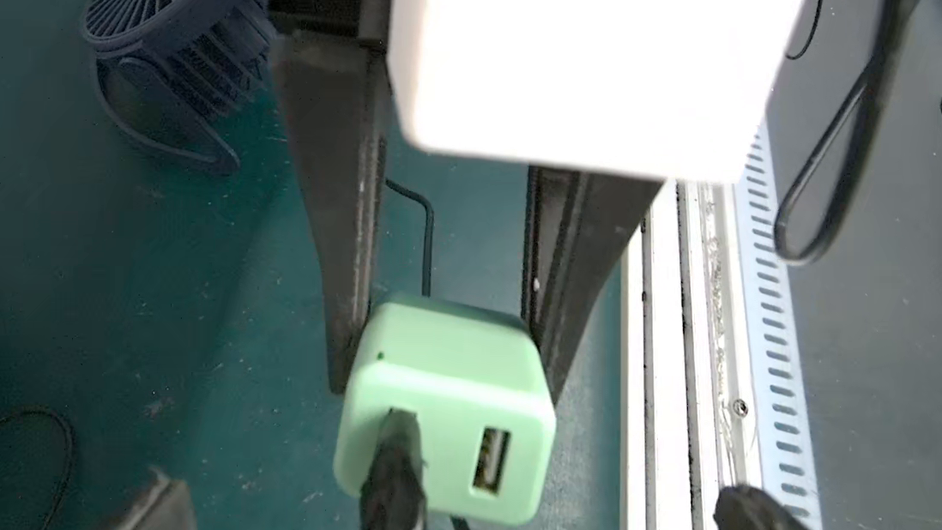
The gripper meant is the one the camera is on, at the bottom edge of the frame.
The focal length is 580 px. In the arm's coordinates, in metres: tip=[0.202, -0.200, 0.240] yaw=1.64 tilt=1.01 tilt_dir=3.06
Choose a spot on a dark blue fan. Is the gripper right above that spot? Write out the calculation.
Dark blue fan: pixel (182, 1)
Where the gripper would land: (428, 520)
Offset right in the picture ≈ -0.104 m
Offset up in the picture ≈ 0.206 m
Picture right, in the arm's axes = (cos(yaw), sin(yaw)) = (cos(1.64), sin(1.64)) = (-0.069, 0.998)
Picture up, in the arm's axes = (-sin(yaw), cos(yaw)) = (-0.998, -0.069)
Move = offset right · picture right + offset up · picture up = -0.104 · (-0.069, 0.998) + 0.206 · (-0.998, -0.069) = (-0.198, -0.118) m
Target = tip + move = (0.202, -0.200) + (-0.198, -0.118) = (0.004, -0.318) m
Length of the move = √((-0.198)² + (-0.118)²) = 0.230 m
Lined up (within 0.02 m)? 0.230 ≥ 0.02, so no
